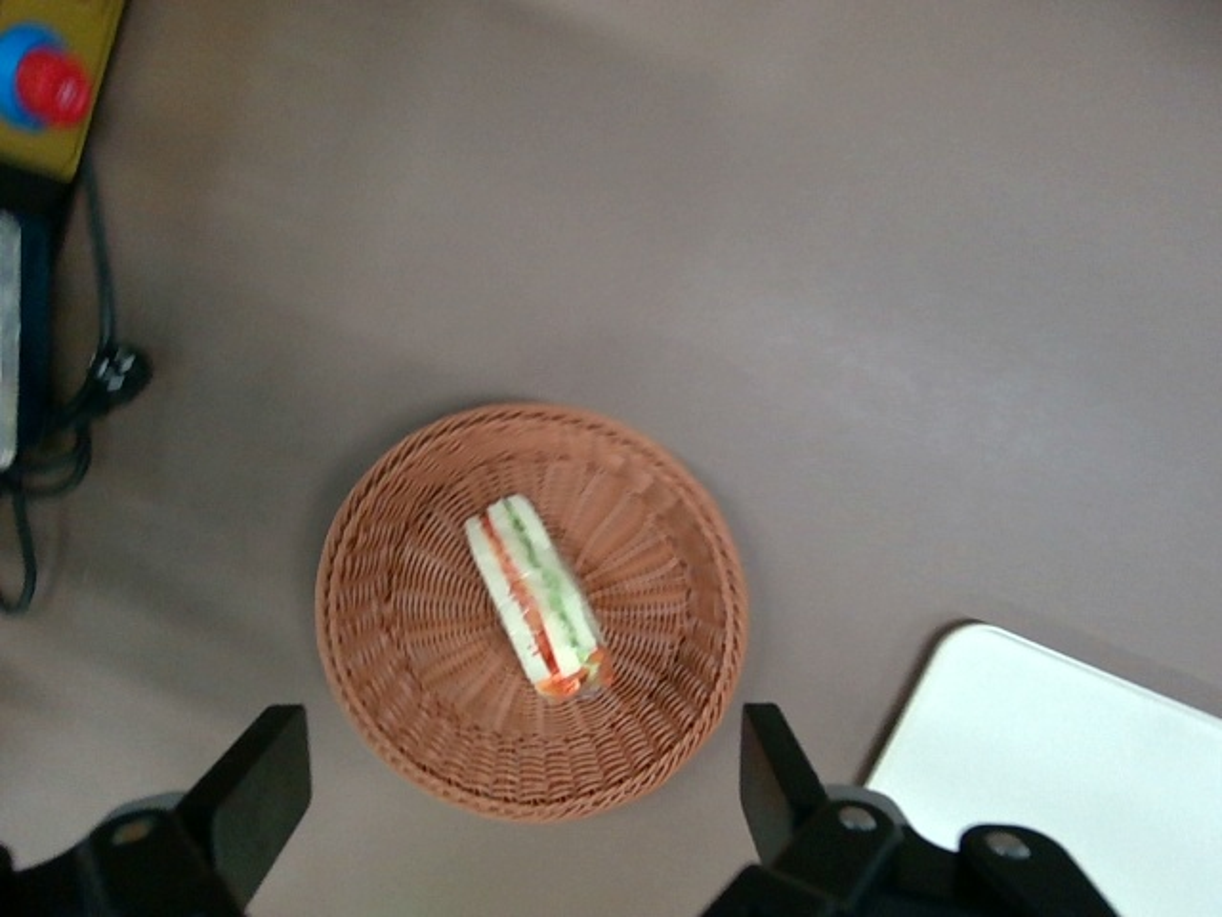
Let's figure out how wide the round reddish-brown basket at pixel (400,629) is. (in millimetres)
290

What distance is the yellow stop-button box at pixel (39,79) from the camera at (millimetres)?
470

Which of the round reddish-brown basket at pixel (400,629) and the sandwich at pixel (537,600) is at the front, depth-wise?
sandwich

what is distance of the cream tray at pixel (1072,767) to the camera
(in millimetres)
561

